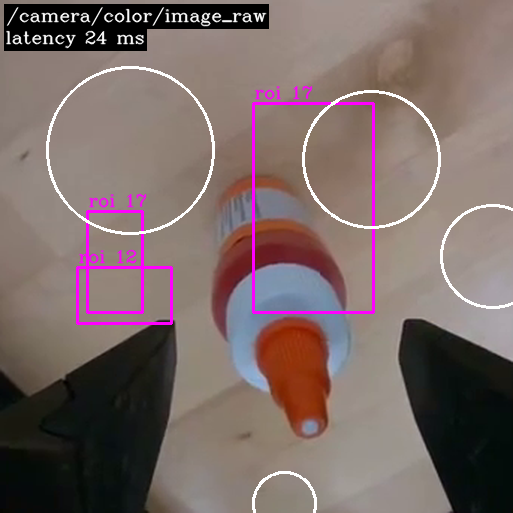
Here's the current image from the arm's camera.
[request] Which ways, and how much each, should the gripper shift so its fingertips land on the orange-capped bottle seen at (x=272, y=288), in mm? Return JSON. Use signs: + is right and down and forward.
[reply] {"right_mm": 0, "down_mm": -11, "forward_mm": 6}
